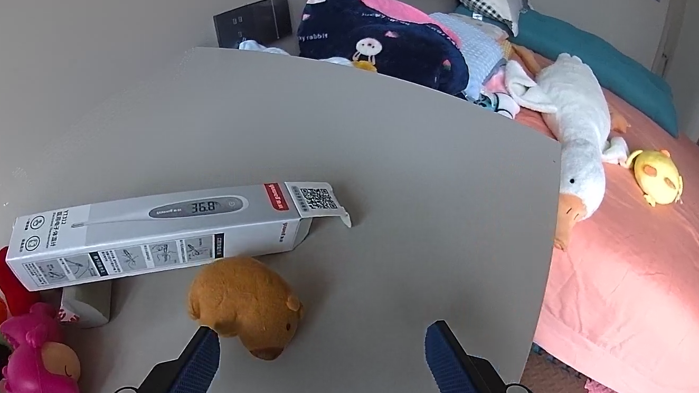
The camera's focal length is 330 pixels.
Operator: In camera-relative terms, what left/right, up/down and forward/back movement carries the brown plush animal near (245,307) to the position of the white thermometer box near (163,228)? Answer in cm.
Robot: left by 3.7, then up by 3.0, then forward by 0.4
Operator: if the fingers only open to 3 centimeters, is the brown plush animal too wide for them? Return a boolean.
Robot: true
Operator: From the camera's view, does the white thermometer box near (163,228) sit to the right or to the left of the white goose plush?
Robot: left
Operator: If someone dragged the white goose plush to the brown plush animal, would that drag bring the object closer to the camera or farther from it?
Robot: closer
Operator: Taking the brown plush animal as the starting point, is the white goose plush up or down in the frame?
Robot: up
